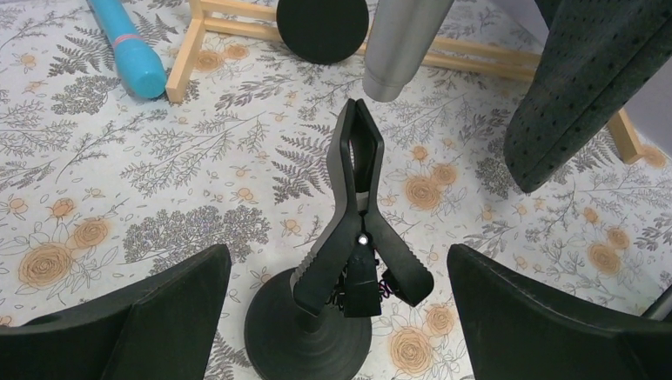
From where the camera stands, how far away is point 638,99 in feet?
1.923

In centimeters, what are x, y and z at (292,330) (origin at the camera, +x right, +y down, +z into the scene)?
(-3.7, 11.7, 31.1)

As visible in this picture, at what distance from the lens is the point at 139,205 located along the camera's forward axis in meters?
0.364

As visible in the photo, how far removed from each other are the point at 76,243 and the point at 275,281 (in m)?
0.181

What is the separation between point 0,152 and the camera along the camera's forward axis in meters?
0.371

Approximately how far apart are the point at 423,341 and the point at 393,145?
0.735 ft

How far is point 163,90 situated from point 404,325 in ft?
1.168

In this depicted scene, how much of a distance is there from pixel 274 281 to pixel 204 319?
216 millimetres

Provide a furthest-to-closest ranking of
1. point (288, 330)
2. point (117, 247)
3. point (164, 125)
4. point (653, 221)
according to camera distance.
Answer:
point (653, 221) > point (164, 125) > point (117, 247) > point (288, 330)

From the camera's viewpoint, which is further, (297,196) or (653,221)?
(653,221)

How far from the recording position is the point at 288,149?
1.394 feet

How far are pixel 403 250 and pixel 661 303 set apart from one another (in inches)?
16.98

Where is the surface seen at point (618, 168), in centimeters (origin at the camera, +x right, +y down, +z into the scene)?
(38.2, -3.0, 49.1)

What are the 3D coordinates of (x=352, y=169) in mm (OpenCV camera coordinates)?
(6, -7, 134)

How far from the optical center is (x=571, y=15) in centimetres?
43.2

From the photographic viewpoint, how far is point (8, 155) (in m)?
0.371

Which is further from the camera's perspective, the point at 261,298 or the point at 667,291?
the point at 667,291

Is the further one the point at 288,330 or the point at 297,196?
the point at 297,196

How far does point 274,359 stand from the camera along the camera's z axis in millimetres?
297

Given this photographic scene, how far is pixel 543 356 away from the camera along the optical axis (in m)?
0.078

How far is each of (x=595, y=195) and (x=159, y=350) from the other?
525 mm

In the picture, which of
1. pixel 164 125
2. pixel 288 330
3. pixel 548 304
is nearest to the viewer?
pixel 548 304

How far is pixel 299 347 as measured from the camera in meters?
0.306
